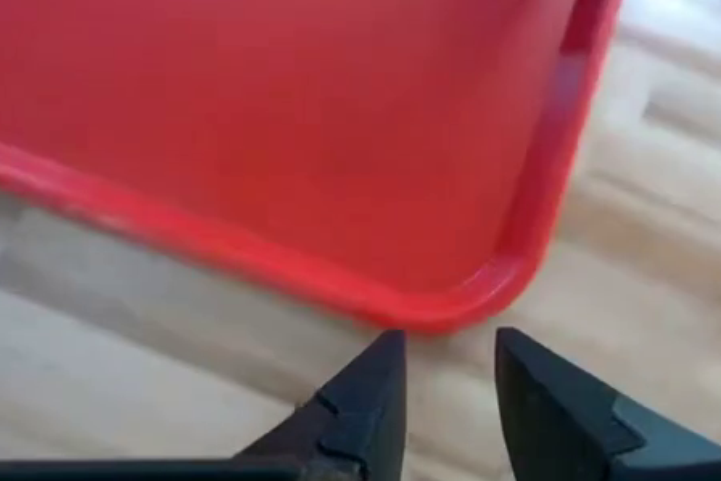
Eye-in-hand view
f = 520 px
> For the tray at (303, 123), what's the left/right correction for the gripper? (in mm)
69 millimetres left, more or less.
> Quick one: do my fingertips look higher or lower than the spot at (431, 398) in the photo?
In the photo, the fingertips appear higher than the spot at (431, 398).
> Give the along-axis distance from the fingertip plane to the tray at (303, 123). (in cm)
The tray at (303, 123) is 20.0 centimetres ahead.
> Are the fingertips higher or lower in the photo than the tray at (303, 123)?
In the photo, the fingertips appear lower than the tray at (303, 123).
